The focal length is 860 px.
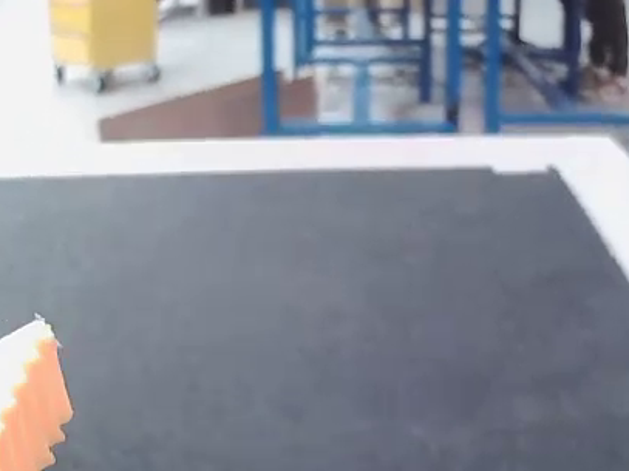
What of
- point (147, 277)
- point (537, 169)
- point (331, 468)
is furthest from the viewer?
point (537, 169)

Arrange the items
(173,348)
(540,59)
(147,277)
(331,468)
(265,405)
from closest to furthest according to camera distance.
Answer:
(331,468) < (265,405) < (173,348) < (147,277) < (540,59)

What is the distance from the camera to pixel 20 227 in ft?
2.827

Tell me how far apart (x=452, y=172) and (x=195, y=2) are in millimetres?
7049

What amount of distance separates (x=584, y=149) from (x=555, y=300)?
474 mm

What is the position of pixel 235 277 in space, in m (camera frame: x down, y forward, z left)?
(0.036, 0.736, 0.068)

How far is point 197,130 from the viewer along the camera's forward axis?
3.665m

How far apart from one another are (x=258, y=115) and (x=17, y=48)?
12.728 ft

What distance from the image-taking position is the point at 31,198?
94.8cm

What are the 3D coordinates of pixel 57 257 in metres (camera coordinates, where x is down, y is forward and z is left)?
(0.022, 0.787, 0.248)

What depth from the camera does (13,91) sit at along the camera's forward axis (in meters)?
5.311

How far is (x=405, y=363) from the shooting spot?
593 millimetres

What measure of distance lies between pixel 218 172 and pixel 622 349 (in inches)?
22.43

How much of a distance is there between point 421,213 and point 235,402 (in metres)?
0.384

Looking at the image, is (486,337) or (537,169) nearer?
(486,337)

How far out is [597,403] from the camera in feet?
1.736

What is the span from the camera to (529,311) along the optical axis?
0.661 meters

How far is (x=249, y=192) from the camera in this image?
37.41 inches

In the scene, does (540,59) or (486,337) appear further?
(540,59)

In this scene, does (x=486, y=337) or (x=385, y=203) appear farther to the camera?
(x=385, y=203)

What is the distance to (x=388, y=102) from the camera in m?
4.757

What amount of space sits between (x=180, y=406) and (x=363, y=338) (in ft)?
0.510

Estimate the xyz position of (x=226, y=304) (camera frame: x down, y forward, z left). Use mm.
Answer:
(56, 686, 71)
